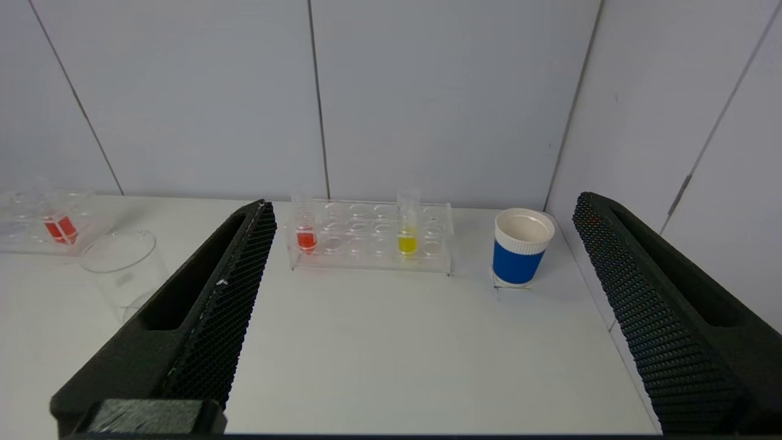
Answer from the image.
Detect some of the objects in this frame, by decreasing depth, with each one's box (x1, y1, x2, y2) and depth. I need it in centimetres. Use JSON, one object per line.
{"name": "test tube", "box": [291, 185, 317, 254], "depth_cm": 64.9}
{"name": "test tube", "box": [397, 188, 420, 255], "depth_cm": 59.3}
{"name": "test tube", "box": [31, 177, 78, 244], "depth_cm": 57.3}
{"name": "blue and white cup", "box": [492, 208, 555, 287], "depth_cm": 53.9}
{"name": "clear glass beaker", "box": [81, 230, 169, 323], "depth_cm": 44.0}

